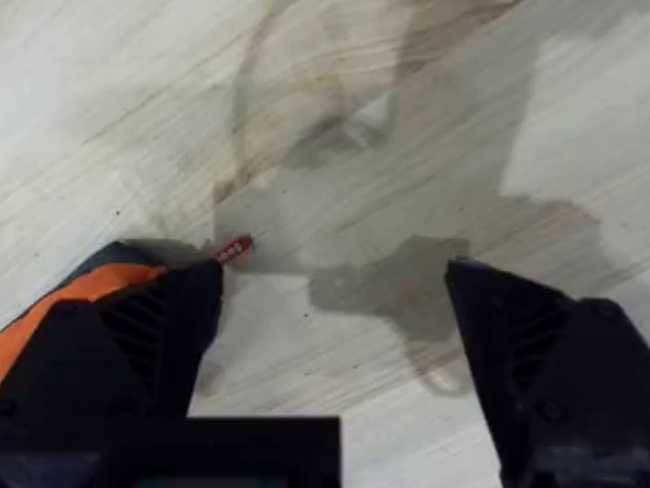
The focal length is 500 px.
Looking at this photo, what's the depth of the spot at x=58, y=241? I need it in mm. 285 millimeters.
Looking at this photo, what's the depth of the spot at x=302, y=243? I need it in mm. 258 millimeters.
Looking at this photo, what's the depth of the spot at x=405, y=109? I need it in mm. 229 millimeters.
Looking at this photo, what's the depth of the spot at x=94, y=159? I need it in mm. 265 millimeters.
